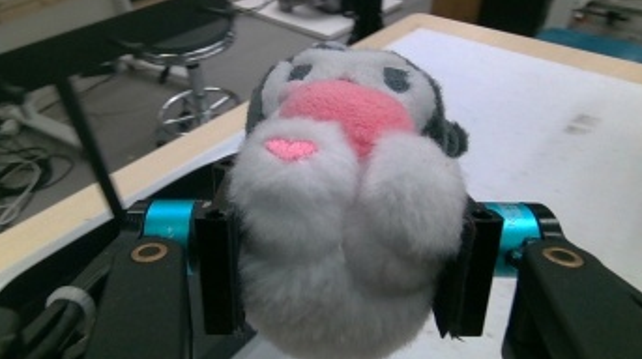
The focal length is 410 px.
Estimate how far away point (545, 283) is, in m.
0.062
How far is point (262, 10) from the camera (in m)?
2.567
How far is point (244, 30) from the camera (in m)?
2.406
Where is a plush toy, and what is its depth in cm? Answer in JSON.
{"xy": [349, 193], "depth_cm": 7.2}
